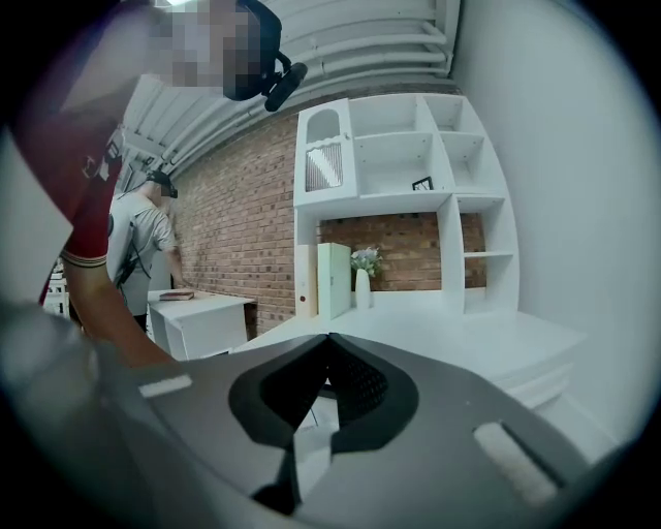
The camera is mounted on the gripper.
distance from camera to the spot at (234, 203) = 1.255m
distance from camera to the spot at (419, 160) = 0.755m
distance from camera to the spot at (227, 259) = 1.245m
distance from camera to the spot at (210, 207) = 1.373m
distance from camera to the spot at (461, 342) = 0.334m
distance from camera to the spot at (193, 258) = 1.428m
